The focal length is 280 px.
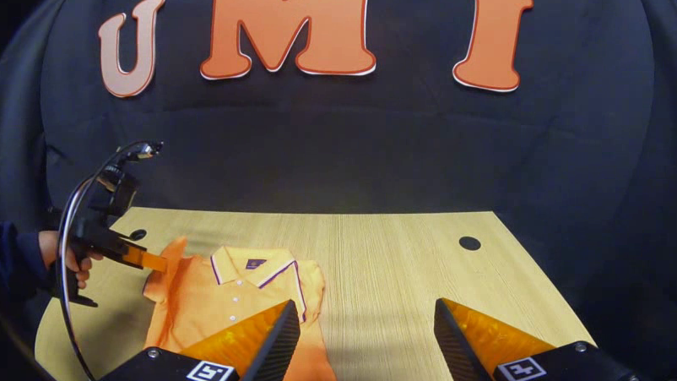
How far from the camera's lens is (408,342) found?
0.35 meters

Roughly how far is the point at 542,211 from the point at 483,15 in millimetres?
656

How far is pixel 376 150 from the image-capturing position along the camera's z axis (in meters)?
0.60

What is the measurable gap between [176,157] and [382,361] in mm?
691

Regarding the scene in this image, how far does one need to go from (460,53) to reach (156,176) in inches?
33.48

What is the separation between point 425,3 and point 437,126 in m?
0.31

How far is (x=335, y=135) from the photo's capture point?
1.916 ft

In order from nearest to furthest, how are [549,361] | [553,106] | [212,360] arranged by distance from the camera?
[549,361]
[212,360]
[553,106]

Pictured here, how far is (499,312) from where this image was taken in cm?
37.4

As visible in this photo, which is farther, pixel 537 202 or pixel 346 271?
pixel 537 202

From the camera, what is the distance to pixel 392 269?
0.51 metres

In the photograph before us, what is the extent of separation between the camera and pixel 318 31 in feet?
1.47

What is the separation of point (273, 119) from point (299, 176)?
0.549 feet

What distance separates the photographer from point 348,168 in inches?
24.94

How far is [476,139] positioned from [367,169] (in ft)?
0.89

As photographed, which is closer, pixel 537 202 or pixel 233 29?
pixel 233 29

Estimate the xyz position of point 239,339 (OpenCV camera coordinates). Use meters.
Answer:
(-0.048, 0.078, 0.103)

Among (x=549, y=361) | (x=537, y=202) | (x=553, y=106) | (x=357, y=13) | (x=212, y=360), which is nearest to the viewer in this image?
(x=549, y=361)

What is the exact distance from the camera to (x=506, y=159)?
0.59 metres

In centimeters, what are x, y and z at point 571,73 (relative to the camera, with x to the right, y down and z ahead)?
(56.3, -33.4, 42.1)

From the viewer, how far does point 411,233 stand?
63.0 cm

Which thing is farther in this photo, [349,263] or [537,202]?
[537,202]

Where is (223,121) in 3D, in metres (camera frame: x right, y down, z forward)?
(-0.267, -0.179, 0.567)
